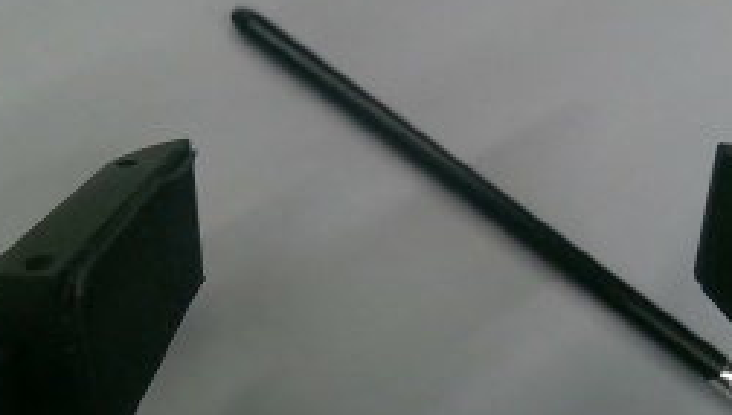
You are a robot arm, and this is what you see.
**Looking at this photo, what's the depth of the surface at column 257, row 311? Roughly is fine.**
Approximately 0.12 meters.

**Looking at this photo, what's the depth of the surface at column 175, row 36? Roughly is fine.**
Approximately 0.13 meters.

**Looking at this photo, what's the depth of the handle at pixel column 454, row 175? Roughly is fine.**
Approximately 0.12 meters.

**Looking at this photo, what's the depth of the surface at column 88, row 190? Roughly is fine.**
Approximately 0.08 meters.

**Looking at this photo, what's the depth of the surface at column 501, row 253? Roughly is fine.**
Approximately 0.12 meters.

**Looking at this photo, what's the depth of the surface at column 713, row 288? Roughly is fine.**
Approximately 0.10 meters.

